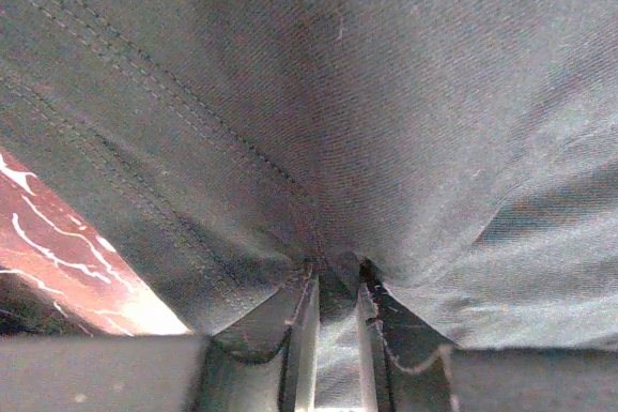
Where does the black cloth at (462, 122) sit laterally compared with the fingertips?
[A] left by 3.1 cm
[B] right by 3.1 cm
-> B
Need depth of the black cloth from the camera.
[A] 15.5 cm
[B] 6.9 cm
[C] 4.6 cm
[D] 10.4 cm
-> D
